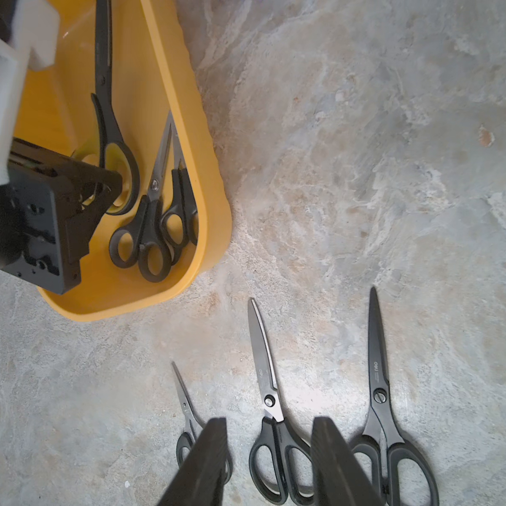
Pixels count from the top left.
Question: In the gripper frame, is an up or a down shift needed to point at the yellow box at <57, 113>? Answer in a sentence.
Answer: In the end effector's frame, the vertical direction toward the yellow box at <57, 113> is up.

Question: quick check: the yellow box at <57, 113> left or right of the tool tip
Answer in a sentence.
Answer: From the hand's current position, the yellow box at <57, 113> is to the left.

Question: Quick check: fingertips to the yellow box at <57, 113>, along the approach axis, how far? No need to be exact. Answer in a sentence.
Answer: Only counting the approach direction, the yellow box at <57, 113> is forward of the fingertip plane by 0.23 m.

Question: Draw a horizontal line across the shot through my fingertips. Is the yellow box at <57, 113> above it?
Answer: Yes.

